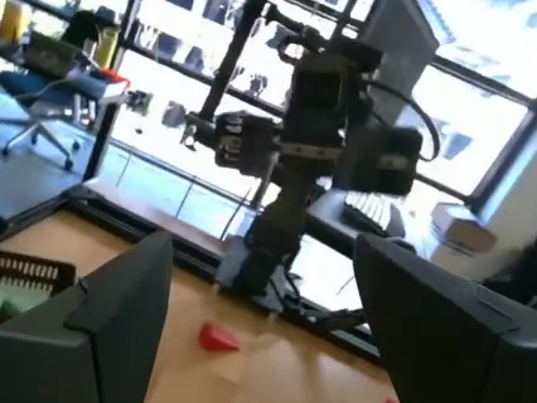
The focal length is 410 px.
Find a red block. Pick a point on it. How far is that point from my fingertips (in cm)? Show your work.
Where the fingertips would meet: pixel (260, 255), depth ≈ 11.0 cm
Red block: pixel (219, 336), depth ≈ 58.3 cm
Ahead = object depth − fingertip depth = 58.3 − 11.0 = 47.3 cm
Right of the fingertips ≈ -1.5 cm
Down from the fingertips ≈ 20.0 cm
Total distance = √(ahead² + right² + down²) = √(47.3² + (-1.5)² + 20.0²) = 51.4 cm
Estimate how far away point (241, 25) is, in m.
1.143
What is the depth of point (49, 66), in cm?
199.4
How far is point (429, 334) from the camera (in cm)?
7.2
